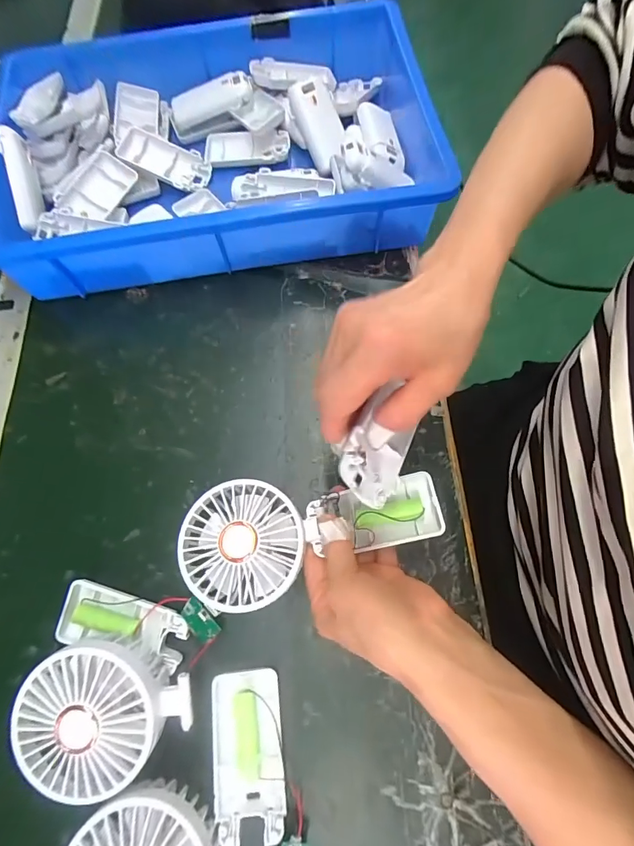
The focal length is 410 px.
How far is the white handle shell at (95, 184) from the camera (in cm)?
43.0
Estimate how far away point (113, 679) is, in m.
0.242
